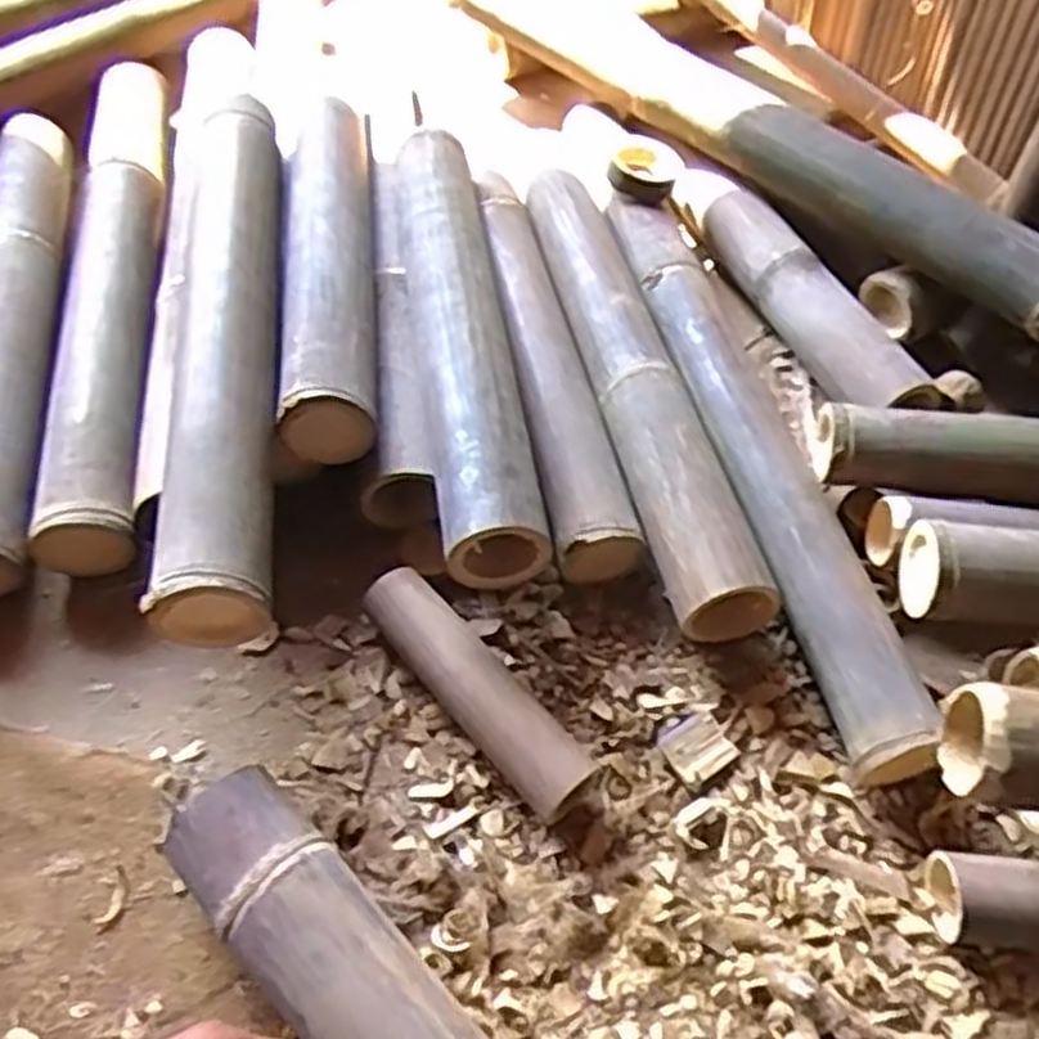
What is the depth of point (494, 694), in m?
0.684
